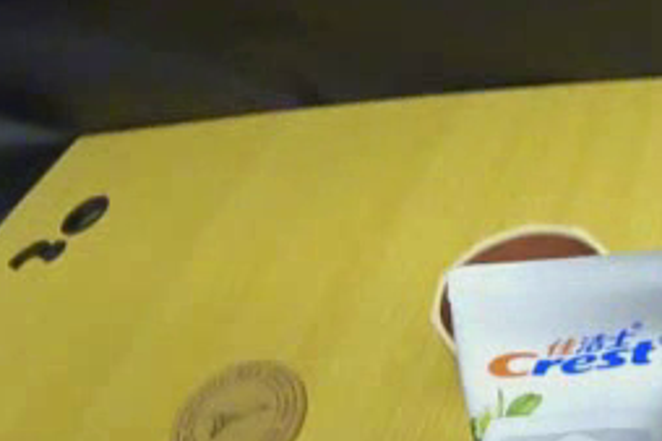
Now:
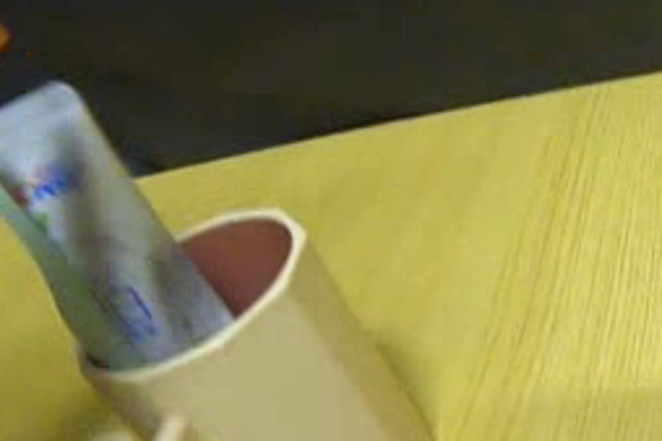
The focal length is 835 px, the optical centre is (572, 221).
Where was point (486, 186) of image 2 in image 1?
[650, 161]
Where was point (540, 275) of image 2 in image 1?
out of view
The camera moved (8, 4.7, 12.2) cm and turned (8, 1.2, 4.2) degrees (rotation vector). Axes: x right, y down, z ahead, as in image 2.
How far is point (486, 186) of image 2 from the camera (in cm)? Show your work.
Match in image 1: (650, 161)
Lens distortion: too large to triangulate
Depth ≈ 40.3 cm
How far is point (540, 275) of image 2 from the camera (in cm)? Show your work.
Match in image 1: out of view, so can't triangulate
Depth ≈ 32.9 cm
